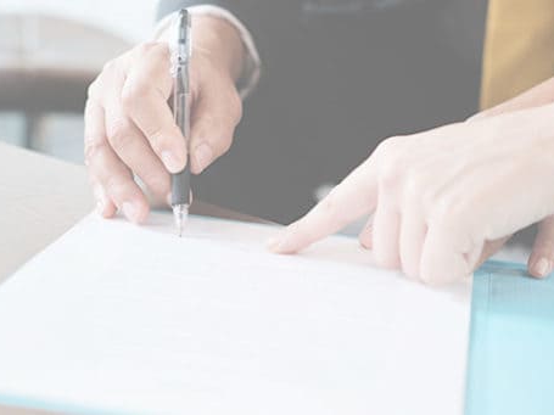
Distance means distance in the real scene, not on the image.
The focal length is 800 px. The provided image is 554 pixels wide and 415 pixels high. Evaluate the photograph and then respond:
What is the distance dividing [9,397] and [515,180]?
35 centimetres

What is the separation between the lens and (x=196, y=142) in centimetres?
69

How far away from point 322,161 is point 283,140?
0.28 ft

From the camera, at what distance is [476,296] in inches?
22.5

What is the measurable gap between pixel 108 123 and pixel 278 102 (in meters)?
0.46

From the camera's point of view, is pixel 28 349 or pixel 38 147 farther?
pixel 38 147

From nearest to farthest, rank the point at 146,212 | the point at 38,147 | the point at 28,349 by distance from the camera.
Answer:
the point at 28,349 → the point at 146,212 → the point at 38,147

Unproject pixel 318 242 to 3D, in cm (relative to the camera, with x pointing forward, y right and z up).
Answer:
(66, 3, -3)

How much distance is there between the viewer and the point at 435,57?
1106 mm

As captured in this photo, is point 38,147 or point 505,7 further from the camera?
point 38,147

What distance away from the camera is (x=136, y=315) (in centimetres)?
51

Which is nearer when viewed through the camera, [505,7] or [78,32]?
[505,7]

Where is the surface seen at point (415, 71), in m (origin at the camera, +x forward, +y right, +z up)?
(1.11, 0.19, 0.19)

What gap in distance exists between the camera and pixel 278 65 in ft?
3.47

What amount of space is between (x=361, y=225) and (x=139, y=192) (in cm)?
20

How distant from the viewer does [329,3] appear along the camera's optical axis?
1112 mm

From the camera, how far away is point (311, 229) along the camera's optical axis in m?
0.61

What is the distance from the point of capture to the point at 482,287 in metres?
0.59

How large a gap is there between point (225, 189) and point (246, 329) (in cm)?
54

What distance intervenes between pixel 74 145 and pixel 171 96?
5.56 ft

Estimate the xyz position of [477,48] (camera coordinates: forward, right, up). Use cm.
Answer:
(110, 28, 22)

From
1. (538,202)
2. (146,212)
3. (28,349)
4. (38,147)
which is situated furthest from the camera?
(38,147)

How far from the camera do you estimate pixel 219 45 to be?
884 millimetres
